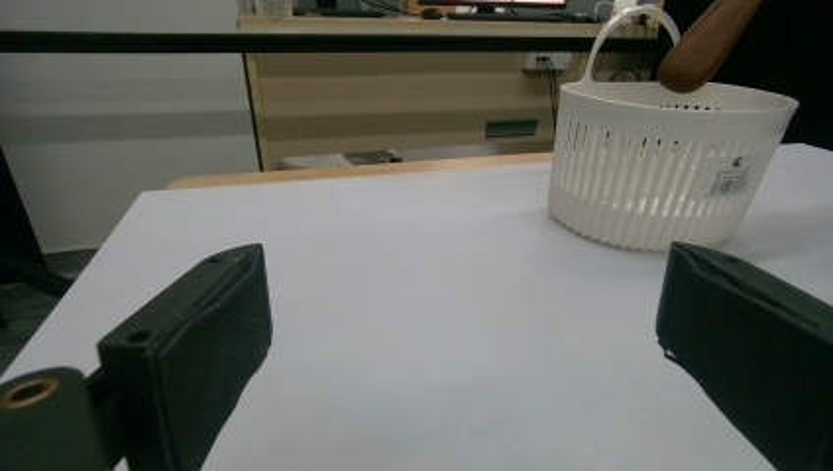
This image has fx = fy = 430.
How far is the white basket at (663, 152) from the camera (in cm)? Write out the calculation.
Actual span ≈ 14.6 cm
Edge pixels: (561, 92), (754, 189)
Apparent span = √((754 − 561)² + (189 − 92)²) = 216 px
Depth = focal length × actual span / apparent span = 430 × 14.6 / 216 = 29.1 cm
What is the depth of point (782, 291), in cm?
6.9
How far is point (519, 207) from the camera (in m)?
0.37
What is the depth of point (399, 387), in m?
0.19
